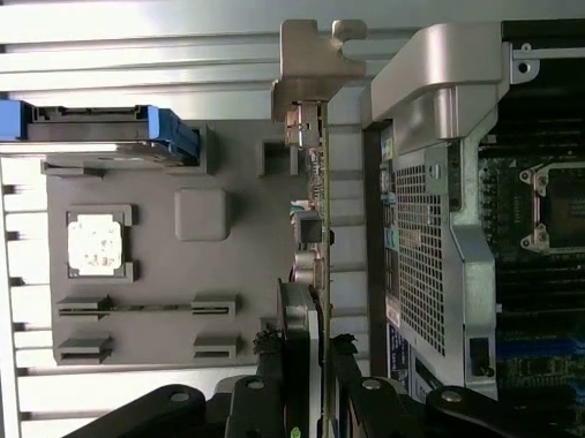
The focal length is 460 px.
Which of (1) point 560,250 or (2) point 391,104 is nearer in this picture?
(2) point 391,104

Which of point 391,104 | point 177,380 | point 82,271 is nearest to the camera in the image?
point 391,104

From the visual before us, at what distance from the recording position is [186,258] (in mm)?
384

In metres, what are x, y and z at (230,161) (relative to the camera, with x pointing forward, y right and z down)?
(0.382, -0.053, -0.048)

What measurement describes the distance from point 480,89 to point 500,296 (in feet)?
0.699

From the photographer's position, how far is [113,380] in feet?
1.293

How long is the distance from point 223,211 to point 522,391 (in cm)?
31.3

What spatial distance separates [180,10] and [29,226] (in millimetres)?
226

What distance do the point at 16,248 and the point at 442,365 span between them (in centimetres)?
35.3

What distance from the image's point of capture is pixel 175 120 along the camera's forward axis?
0.247 metres

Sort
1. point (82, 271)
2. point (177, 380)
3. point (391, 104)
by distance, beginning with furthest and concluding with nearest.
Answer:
point (177, 380), point (82, 271), point (391, 104)

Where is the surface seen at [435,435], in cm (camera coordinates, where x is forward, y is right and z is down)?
(10.0, 3.1, 4.8)

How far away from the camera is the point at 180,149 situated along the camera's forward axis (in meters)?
0.281

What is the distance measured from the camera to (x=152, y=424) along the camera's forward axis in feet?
0.292

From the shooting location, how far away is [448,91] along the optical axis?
23.0 cm

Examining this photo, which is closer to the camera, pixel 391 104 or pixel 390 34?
pixel 391 104

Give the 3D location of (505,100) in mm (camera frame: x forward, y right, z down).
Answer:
(373, 174, -97)

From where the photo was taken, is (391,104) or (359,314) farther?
(359,314)

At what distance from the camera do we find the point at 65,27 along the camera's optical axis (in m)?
0.377

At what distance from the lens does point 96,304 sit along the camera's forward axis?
0.357 m

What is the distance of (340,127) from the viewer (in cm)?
39.0

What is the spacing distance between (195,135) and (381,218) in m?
0.162

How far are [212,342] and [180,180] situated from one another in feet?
0.453
